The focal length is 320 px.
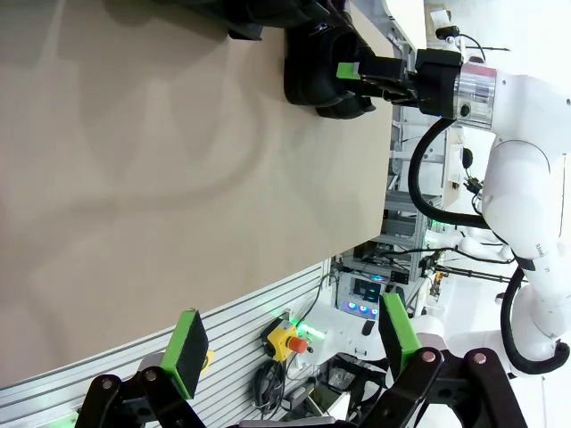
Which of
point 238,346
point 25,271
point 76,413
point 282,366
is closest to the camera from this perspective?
point 25,271

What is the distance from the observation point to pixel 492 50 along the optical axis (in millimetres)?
2995

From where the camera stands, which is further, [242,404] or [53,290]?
[242,404]

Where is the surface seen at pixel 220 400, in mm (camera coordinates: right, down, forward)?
(-162, 443, 693)

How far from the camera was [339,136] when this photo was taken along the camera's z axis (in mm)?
658

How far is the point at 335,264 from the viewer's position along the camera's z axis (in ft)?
9.882

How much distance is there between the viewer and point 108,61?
0.255 meters

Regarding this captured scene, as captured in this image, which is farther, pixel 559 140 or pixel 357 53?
pixel 357 53

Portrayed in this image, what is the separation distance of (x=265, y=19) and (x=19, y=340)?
399mm

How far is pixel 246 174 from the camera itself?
1.486 ft

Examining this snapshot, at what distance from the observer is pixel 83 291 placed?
27.6 centimetres

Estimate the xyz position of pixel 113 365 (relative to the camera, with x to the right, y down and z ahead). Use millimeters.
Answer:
(-291, 245, 451)

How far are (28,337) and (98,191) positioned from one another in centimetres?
16.4

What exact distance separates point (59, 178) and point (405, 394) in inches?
11.93

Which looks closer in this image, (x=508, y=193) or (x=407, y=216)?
(x=508, y=193)

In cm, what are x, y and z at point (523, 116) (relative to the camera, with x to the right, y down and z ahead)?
(28.0, -12.2, 29.9)

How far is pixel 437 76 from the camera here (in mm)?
356

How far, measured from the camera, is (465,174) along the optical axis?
2.527 m

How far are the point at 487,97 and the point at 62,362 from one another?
1.861ft

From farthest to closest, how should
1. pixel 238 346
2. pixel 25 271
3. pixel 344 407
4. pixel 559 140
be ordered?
pixel 344 407, pixel 238 346, pixel 559 140, pixel 25 271

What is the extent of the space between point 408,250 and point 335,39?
2.428 meters

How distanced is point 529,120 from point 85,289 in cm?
52.5

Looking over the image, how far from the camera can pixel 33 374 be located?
0.740 feet
